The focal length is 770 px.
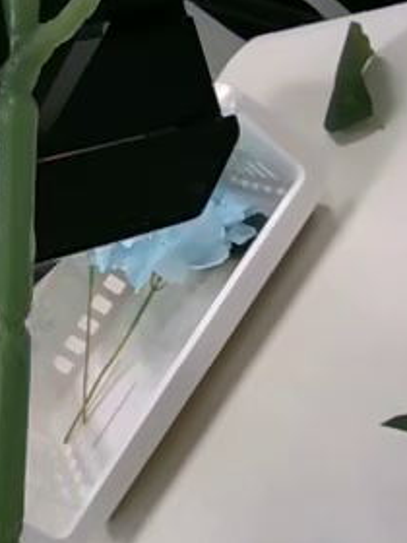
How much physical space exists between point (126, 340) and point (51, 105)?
0.633 m

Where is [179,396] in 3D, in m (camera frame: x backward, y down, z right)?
(-0.564, 0.091, -0.019)

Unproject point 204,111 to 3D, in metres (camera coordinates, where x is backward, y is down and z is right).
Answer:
(-0.159, -0.033, 0.000)

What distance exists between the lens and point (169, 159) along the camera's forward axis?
0.155 m

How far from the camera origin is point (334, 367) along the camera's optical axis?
0.482m

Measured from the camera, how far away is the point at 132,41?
6.00 inches

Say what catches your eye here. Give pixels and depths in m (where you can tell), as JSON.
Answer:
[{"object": "blue flower", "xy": [177, 245], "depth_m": 0.601}, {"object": "green stem", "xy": [6, 400]}]

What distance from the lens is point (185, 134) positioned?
0.156 meters

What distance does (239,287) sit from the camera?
0.559m

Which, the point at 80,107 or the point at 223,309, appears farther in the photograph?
the point at 223,309

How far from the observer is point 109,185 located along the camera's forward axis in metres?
0.149

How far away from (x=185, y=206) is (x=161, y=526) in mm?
429

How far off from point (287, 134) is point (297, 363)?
17.2 centimetres

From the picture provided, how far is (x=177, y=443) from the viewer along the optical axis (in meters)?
0.583

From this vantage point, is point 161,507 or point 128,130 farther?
point 161,507

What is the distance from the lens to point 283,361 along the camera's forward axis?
1.739ft

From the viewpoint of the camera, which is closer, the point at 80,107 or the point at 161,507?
the point at 80,107

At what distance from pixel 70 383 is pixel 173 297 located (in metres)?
0.159
